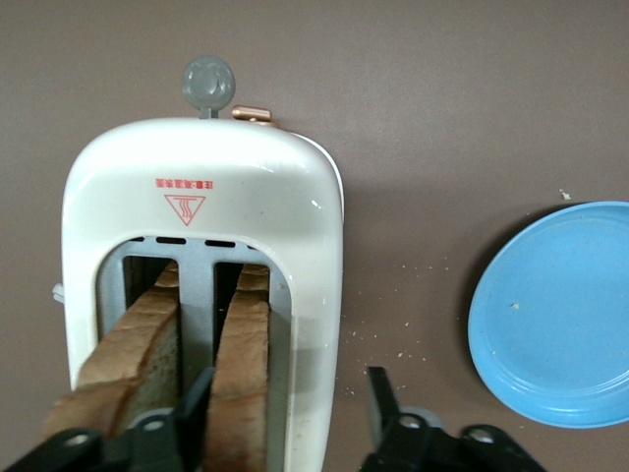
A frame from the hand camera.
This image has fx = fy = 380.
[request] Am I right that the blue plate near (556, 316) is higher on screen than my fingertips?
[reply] yes
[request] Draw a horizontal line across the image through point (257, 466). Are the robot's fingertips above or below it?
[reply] above
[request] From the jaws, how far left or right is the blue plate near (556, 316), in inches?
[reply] right by 8.5 inches
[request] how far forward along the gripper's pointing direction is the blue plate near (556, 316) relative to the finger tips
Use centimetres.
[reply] about 16.2 centimetres
